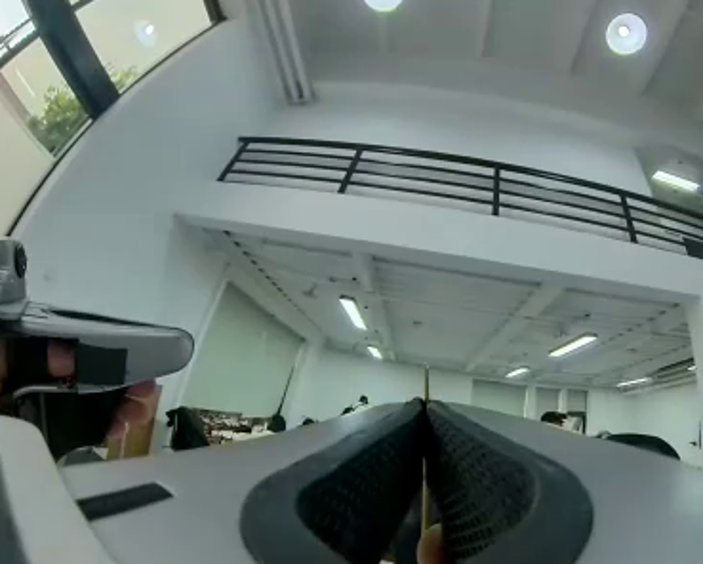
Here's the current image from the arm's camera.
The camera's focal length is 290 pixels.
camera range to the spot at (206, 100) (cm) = 266.2
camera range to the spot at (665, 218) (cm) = 183.4
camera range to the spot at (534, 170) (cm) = 230.9
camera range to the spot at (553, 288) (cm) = 216.2
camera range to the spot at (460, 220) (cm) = 208.0
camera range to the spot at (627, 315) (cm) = 233.8
